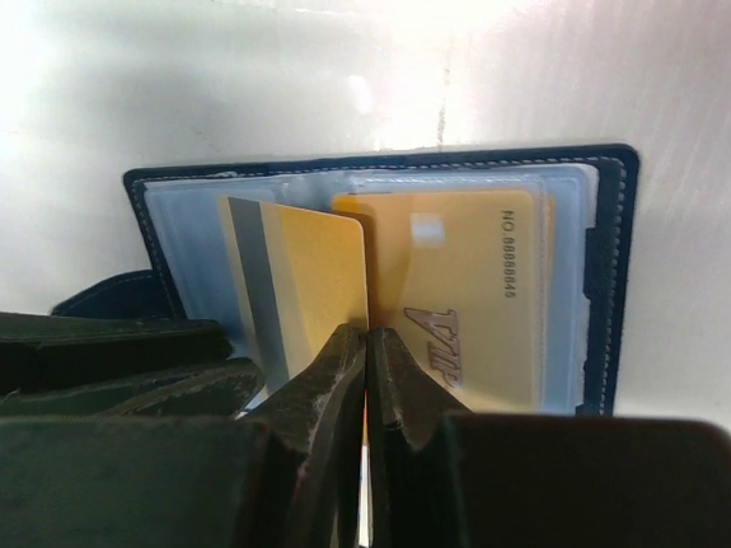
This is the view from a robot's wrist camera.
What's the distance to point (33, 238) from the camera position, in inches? 8.1 inches
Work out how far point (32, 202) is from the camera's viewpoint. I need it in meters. 0.197 meters
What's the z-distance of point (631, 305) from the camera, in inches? 5.3 inches
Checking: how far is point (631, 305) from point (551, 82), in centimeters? 6.4 centimeters
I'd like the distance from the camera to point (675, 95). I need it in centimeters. 11.1 centimeters
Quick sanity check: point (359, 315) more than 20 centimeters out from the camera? No
